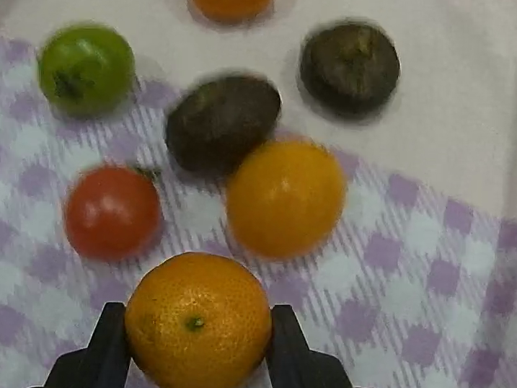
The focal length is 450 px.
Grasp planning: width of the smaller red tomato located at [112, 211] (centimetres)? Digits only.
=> 3.1
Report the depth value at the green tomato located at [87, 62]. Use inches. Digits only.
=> 6.0
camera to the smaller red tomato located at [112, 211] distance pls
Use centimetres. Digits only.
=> 13.5
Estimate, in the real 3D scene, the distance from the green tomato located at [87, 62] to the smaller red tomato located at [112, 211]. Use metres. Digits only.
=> 0.058
